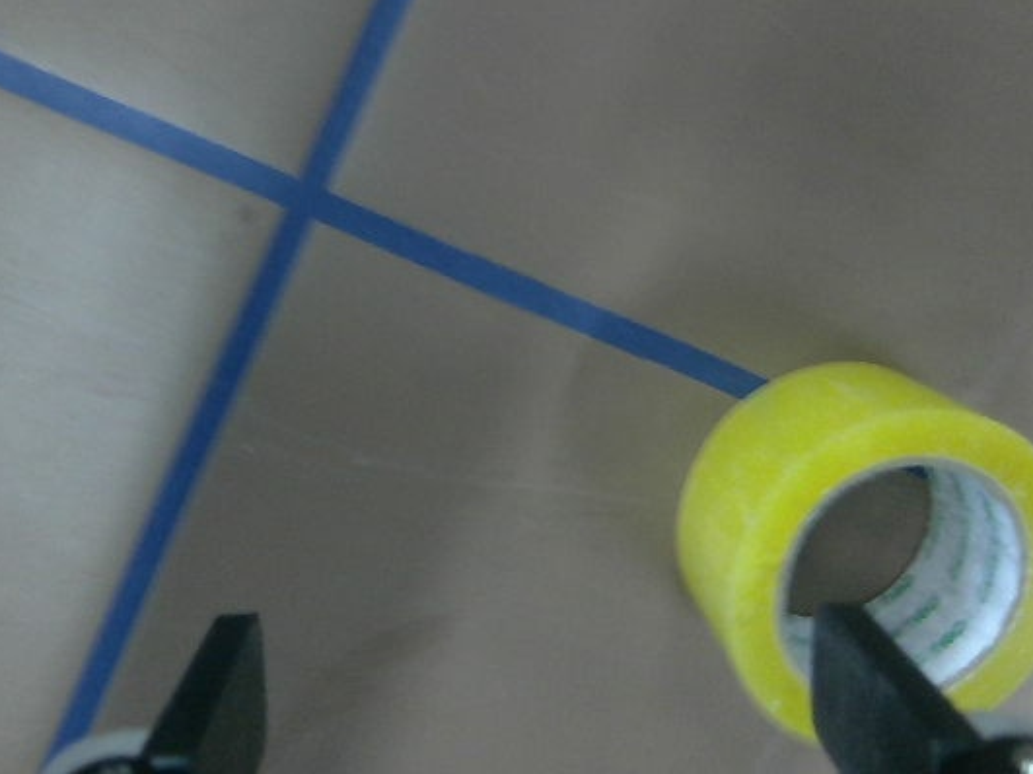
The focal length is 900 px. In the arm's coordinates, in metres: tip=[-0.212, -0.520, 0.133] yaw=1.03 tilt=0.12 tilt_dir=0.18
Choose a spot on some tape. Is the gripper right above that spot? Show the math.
Tape: pixel (975, 609)
Where the gripper would land: (462, 397)
Gap right in the picture ~ 0.164 m
Gap up in the picture ~ -0.066 m
Picture right, in the arm's axes = (cos(yaw), sin(yaw)) = (cos(1.03), sin(1.03)) = (0.515, 0.857)
Picture up, in the arm's axes = (-sin(yaw), cos(yaw)) = (-0.857, 0.515)
Move = gap right * picture right + gap up * picture up = 0.164 * (0.515, 0.857) + (-0.066) * (-0.857, 0.515) = (0.141, 0.107) m
Target = tip + move = (-0.212, -0.520) + (0.141, 0.107) = (-0.071, -0.413) m
Distance to move = sqrt(0.141**2 + 0.107**2) = 0.177 m
Lined up (within 0.02 m)? 0.177 >= 0.02, so no
